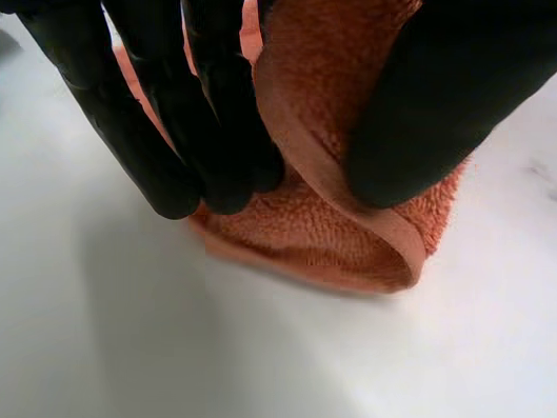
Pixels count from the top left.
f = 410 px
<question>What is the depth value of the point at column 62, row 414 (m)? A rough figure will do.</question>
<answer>Looks like 0.13 m.</answer>
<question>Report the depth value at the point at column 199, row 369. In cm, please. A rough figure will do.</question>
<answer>Roughly 14 cm.</answer>
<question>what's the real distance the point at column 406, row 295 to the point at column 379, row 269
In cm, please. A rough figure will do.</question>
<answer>That's roughly 2 cm.</answer>
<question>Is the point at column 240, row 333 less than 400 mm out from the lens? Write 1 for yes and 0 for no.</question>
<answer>1</answer>
